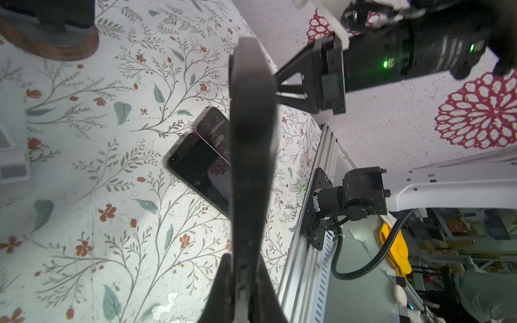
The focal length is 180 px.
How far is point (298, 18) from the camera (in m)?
0.51
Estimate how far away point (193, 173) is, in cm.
26.8
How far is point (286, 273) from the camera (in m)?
0.33
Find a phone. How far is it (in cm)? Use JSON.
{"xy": [196, 163], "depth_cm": 27.6}
